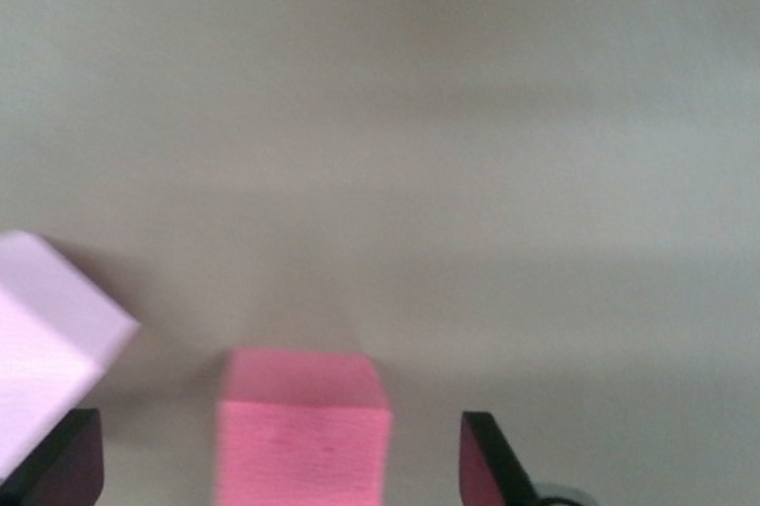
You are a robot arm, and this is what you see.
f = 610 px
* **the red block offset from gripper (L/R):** Right: 4 mm.
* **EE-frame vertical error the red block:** Down: 23 mm.
